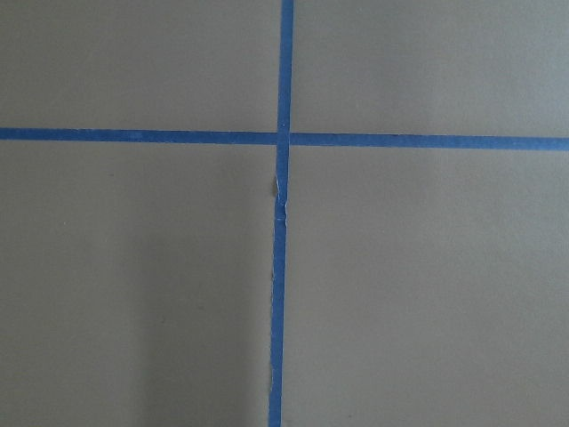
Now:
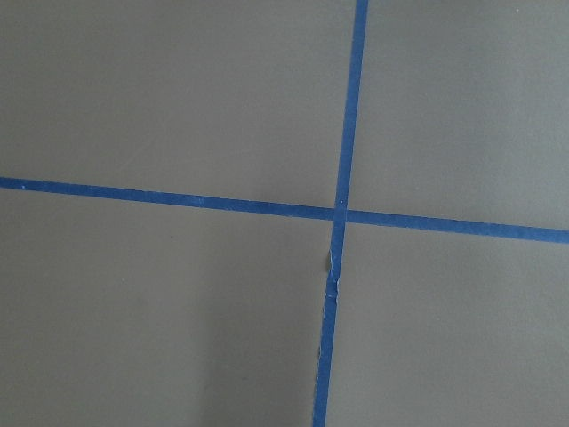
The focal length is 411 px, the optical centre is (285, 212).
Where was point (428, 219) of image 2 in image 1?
[370, 135]
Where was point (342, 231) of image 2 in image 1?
[286, 155]
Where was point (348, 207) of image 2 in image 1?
[291, 130]
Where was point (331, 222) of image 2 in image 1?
[274, 147]
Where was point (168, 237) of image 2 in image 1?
[108, 176]
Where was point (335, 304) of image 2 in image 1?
[285, 227]
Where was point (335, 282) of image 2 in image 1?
[283, 205]
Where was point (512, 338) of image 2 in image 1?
[453, 242]
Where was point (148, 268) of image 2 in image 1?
[91, 209]
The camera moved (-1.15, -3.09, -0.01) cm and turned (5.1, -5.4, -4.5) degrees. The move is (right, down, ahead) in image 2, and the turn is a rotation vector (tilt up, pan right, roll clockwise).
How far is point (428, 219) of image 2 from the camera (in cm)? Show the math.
Same point in image 1: (370, 135)
Lens distortion: small
With the camera's turn undone = (370, 135) rotated by (-5.1, 5.4, 4.5) degrees = (414, 179)
Shift in y = 179 − 219 = -40 px
Pixels from centre = 179 − 212 = -33 px
Depth = (focal length × move down − pixels from centre × move ahead) ÷ shift = (411 × (-3.09) − (-33) × (-0.01)) ÷ (-40) = (-1269.99 − 0.33) ÷ (-40) = -1270.32 ÷ (-40) = 31.8 cm
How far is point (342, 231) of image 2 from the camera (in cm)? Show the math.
Same point in image 1: (286, 155)
Lens distortion: small
With the camera's turn undone = (286, 155) rotated by (-5.1, 5.4, 4.5) degrees = (328, 193)
Shift in y = 193 − 231 = -38 px
Pixels from centre = 193 − 212 = -19 px
Depth = (focal length × move down − pixels from centre × move ahead) ÷ shift = (411 × (-3.09) − (-19) × (-0.01)) ÷ (-38) = (-1269.99 − 0.19) ÷ (-38) = -1270.18 ÷ (-38) = 33.4 cm
